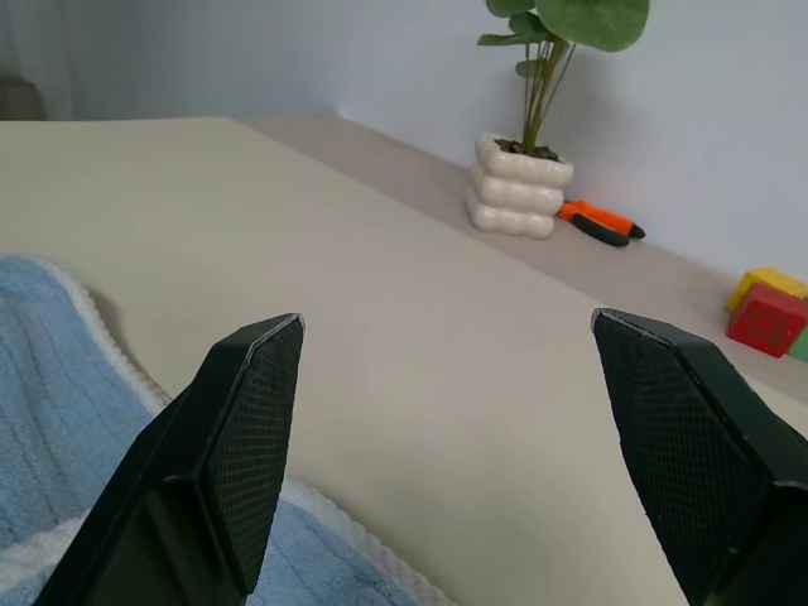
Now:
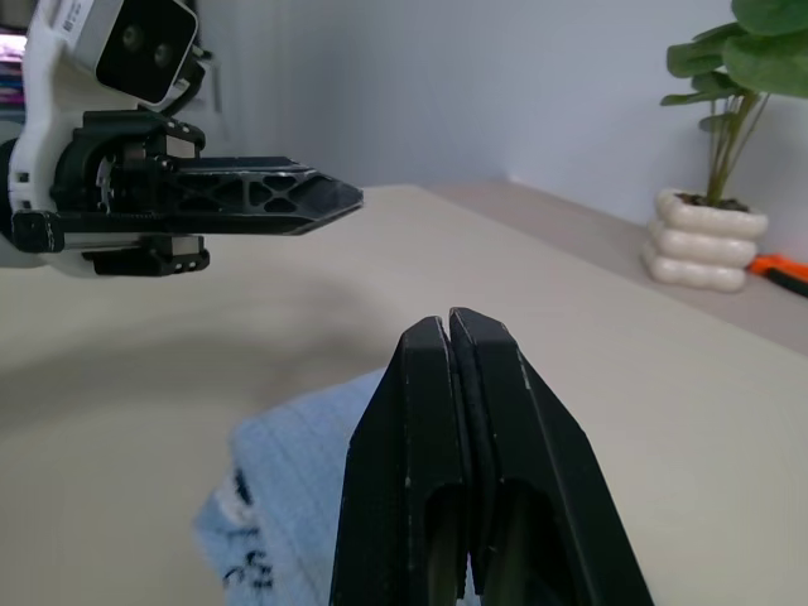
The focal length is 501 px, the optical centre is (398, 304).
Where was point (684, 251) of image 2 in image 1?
[502, 199]
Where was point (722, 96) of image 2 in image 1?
[535, 41]
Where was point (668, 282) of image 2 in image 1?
[487, 229]
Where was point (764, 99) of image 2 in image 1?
[572, 47]
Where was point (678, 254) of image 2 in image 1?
[496, 201]
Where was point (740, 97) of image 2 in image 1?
[551, 44]
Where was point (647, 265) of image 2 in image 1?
[469, 212]
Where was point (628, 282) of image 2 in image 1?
[450, 230]
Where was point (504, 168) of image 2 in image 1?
[330, 103]
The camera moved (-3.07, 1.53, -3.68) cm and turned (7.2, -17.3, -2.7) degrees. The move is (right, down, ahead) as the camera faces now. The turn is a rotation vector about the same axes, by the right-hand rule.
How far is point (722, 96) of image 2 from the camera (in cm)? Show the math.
Match in image 1: (535, 41)
Lens distortion: small
Without the rotation = (535, 41) rotated by (-7.2, 17.3, 2.7) degrees = (716, 97)
Parallax in x = 716 - 722 = -6 px, too small to triangulate
Depth by eye ~ 43.9 cm
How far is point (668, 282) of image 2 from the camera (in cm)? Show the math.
Match in image 1: (487, 229)
Lens distortion: small
Without the rotation = (487, 229) rotated by (-7.2, 17.3, 2.7) degrees = (658, 297)
Parallax in y = 297 - 282 = 15 px
Pixels from centre = 297 - 304 = -7 px
Depth = (focal length * move down - pixels from centre * move ahead) / parallax = (501 * 1.53 - (-7) * (-3.68)) / 15 = (766.53 - 25.76) / 15 = 740.77 / 15 = 49.4 cm
